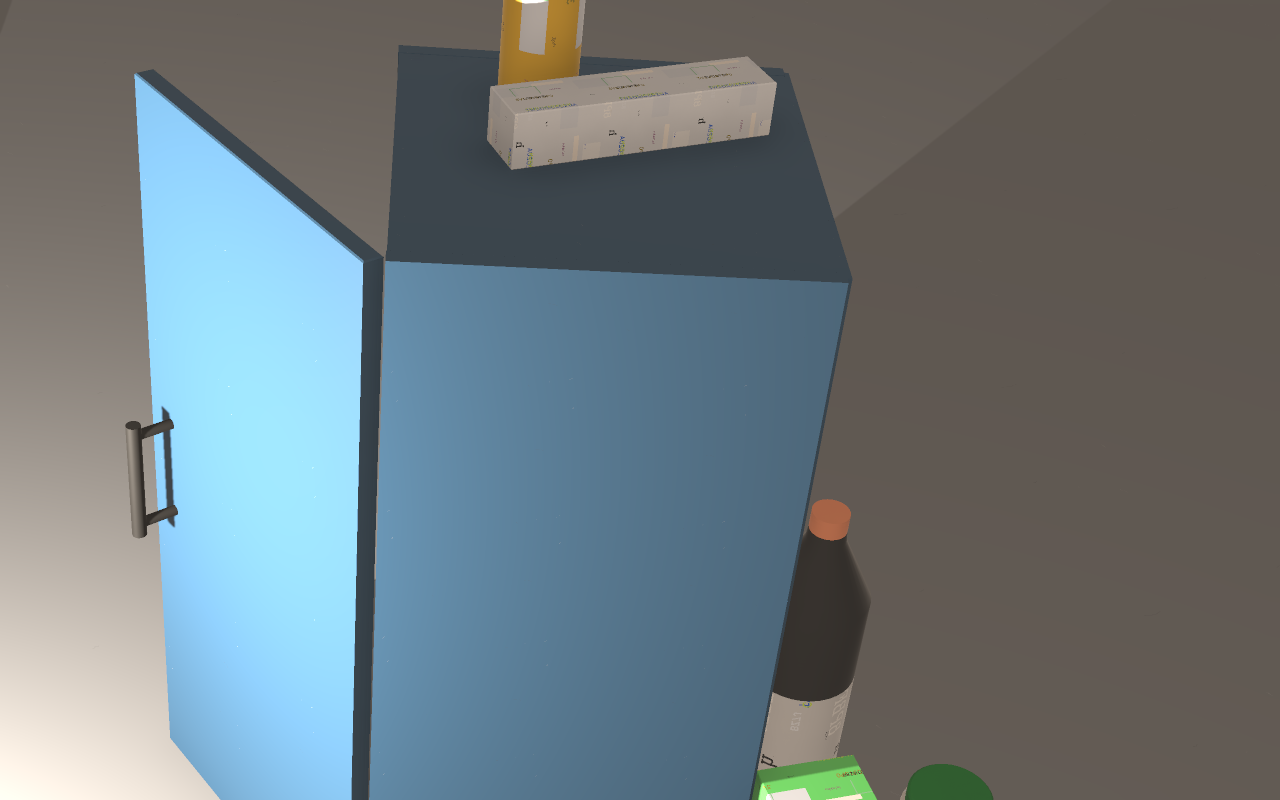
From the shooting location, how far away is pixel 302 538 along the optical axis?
1287 millimetres

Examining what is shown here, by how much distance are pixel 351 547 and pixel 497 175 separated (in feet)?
0.84

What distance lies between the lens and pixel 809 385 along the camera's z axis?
3.875ft

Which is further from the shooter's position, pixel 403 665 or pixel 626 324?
pixel 403 665

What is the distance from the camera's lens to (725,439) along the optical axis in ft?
3.94

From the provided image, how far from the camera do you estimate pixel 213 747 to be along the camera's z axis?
60.82 inches

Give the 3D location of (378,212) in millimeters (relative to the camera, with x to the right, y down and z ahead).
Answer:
(-322, -231, 2369)

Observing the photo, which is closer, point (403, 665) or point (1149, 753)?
point (403, 665)

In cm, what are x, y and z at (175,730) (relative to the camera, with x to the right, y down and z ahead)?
(-38.7, 27.5, 160.3)

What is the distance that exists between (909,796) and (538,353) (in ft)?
1.85

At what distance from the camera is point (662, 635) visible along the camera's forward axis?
129.2 centimetres

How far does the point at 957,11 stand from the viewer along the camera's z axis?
10.060 feet

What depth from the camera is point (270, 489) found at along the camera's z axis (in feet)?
4.28

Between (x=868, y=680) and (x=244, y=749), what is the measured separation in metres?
0.59

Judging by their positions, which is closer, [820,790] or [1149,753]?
[820,790]

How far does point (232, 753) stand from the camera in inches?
59.66

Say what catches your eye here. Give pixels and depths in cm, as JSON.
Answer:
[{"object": "box", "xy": [629, 111], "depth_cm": 122.5}]

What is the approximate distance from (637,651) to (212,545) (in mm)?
339
